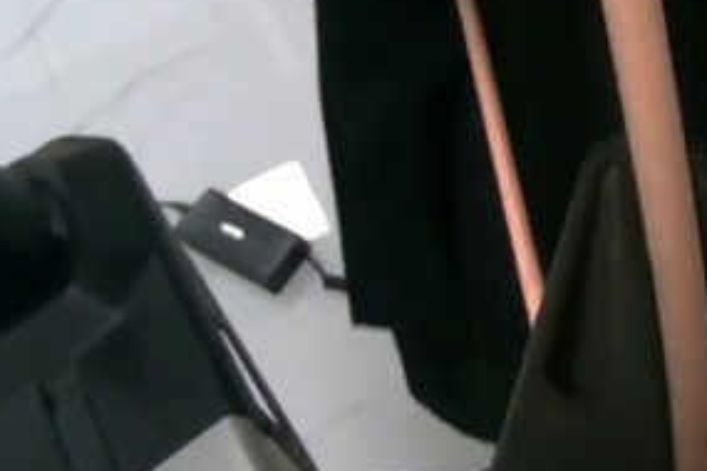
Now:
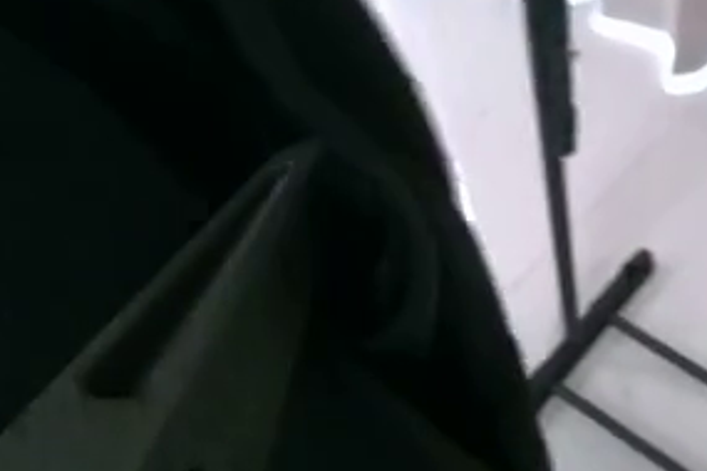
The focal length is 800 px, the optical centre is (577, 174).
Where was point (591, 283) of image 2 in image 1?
out of view
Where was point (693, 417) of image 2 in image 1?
out of view
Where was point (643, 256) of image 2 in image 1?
out of view
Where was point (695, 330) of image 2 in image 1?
out of view
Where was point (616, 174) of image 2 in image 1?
out of view
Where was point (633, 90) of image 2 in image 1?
out of view
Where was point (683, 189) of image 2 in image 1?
out of view
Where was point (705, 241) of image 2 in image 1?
out of view
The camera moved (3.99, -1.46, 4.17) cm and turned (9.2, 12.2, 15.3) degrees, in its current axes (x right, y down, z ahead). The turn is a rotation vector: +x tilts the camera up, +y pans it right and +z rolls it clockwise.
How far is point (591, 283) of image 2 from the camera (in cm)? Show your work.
Same point in image 1: out of view, so can't triangulate
Depth by eye ≈ 125.4 cm
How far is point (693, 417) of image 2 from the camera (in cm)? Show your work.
Same point in image 1: out of view, so can't triangulate
Depth by eye ≈ 112.2 cm
